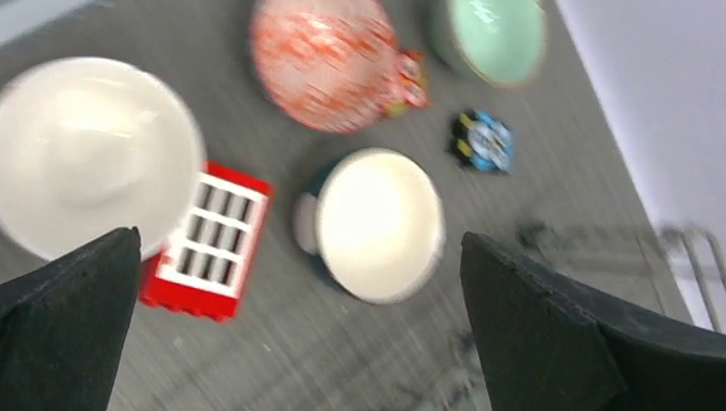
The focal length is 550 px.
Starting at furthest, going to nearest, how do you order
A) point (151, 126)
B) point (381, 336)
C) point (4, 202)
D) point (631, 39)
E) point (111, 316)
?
point (631, 39), point (381, 336), point (151, 126), point (4, 202), point (111, 316)

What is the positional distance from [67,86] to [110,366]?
0.212m

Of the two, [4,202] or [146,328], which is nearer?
[4,202]

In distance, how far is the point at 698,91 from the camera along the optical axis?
2.004 ft

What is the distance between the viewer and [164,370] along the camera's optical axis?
366mm

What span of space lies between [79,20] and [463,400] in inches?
17.86

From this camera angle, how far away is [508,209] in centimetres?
56.7

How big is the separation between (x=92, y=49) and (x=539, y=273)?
332 mm

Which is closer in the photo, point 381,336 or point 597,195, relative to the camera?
point 381,336

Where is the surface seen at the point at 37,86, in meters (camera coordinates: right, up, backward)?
(-0.171, 0.063, -0.266)

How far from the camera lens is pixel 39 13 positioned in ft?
1.060

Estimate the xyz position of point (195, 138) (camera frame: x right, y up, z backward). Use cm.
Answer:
(-10.0, 4.0, -31.5)

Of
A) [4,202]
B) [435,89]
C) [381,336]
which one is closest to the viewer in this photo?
[4,202]

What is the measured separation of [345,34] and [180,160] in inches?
7.02

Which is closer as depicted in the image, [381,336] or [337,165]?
[337,165]

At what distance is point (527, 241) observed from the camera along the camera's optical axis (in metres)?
0.581

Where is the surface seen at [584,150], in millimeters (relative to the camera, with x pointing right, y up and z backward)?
(250, 64, -642)

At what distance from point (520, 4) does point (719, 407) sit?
0.498 meters

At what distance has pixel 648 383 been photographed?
72 millimetres

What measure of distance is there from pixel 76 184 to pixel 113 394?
14.4cm

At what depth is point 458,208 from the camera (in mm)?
527

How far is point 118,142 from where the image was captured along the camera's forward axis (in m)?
0.306

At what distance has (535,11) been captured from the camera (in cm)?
50.4
